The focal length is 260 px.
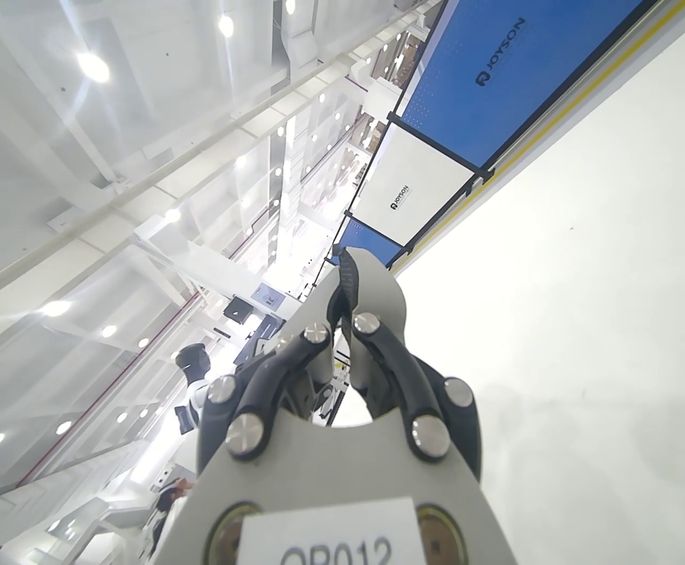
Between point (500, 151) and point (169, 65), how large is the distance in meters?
5.990

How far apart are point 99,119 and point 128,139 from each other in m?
0.504

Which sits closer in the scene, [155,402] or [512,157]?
[512,157]

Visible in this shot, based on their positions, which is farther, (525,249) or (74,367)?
(74,367)

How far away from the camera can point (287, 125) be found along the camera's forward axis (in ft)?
22.140

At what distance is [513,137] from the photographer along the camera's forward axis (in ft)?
6.088

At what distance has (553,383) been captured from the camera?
0.194 meters

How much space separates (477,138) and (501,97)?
297mm

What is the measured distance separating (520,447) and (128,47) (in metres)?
6.446

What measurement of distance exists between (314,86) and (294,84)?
0.561 meters

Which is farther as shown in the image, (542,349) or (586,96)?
(586,96)

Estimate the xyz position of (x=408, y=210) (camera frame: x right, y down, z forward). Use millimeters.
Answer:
(699, -677, 2748)

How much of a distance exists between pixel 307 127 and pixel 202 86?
289.4cm

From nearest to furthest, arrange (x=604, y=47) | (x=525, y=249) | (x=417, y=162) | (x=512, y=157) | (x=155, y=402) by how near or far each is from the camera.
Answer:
1. (x=525, y=249)
2. (x=604, y=47)
3. (x=512, y=157)
4. (x=417, y=162)
5. (x=155, y=402)

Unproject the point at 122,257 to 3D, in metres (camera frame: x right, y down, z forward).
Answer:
(-4.644, -0.261, 4.872)

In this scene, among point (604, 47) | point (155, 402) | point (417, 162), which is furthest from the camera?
point (155, 402)

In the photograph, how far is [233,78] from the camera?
18.075ft

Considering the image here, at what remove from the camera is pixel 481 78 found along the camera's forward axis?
169.4 cm

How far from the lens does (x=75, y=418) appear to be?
5186 mm

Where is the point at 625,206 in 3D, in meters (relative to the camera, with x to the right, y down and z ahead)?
(0.251, -0.058, 0.218)

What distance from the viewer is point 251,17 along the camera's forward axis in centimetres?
513.9

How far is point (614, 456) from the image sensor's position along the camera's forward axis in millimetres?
139

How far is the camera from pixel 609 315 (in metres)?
0.184
